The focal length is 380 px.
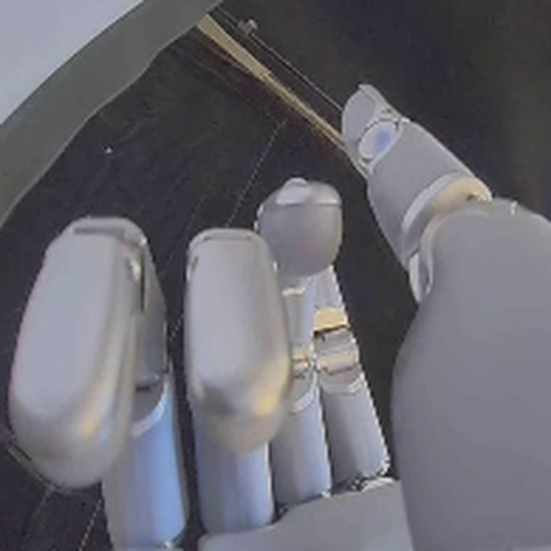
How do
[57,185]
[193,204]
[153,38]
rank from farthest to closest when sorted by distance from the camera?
[193,204] > [57,185] > [153,38]

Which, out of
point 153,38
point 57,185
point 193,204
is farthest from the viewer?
point 193,204

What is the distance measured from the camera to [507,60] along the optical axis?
2.885ft

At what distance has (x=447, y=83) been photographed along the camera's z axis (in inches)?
38.37

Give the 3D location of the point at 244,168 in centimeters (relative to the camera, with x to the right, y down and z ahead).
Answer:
(-7.5, -19.5, 87.3)

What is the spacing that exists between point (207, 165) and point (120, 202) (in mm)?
201

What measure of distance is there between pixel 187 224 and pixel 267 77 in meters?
0.356

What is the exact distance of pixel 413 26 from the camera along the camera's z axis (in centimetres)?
91.8

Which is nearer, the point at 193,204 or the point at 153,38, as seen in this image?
the point at 153,38

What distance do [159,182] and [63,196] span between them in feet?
0.650

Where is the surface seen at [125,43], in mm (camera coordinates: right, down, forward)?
(-133, -149, 294)

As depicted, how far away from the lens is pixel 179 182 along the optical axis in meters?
0.814

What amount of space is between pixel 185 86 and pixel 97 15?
0.615 metres

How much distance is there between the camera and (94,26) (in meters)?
0.241

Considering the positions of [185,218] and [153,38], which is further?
[185,218]

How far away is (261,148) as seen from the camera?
2.926 feet

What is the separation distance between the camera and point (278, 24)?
1007 mm

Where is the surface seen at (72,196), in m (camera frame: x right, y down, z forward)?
(-0.399, -0.115, 0.701)

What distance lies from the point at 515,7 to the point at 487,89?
0.218m

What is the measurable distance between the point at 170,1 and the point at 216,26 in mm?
715

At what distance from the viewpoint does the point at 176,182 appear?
812 mm

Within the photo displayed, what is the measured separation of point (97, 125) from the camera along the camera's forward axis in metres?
0.719
